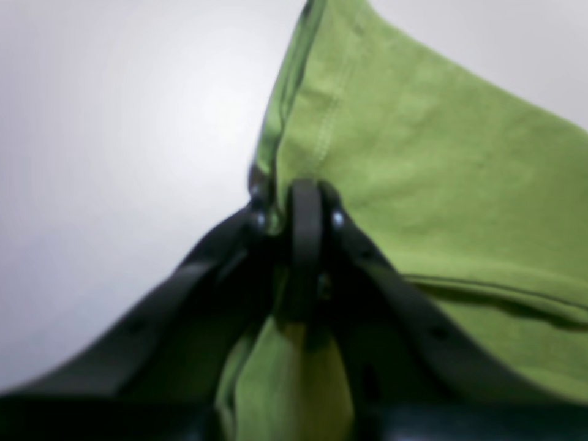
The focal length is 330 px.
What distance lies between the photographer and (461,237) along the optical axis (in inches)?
5.67

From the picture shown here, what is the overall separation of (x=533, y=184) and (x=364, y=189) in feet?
0.287

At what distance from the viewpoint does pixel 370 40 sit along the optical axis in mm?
144

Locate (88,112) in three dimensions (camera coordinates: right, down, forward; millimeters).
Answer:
(-75, -39, 119)

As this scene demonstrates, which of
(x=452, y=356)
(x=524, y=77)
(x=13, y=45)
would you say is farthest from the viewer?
(x=524, y=77)

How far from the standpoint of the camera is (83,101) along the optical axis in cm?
11.9

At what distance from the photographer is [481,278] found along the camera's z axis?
0.458 feet

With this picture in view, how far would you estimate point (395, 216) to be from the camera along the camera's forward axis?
13.7 cm

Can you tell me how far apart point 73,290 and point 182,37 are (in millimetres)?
103

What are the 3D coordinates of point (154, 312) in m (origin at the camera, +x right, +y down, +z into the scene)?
(-0.028, 0.018, 0.066)

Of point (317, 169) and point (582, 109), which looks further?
point (582, 109)

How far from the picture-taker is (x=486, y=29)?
0.570 feet

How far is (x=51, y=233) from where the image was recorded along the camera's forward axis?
11.0cm

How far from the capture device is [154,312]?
0.066 metres

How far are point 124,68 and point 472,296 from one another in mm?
166

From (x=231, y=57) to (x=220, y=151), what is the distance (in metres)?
0.040

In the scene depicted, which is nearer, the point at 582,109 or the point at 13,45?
the point at 13,45

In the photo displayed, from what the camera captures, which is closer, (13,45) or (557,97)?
(13,45)

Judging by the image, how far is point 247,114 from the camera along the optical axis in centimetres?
13.3

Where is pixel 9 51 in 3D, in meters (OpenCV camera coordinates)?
(-0.102, -0.061, 0.115)

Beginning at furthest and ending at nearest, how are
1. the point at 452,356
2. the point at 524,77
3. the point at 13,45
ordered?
the point at 524,77 → the point at 13,45 → the point at 452,356

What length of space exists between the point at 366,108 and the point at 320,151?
1.15 inches

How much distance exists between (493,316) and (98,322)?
154 mm
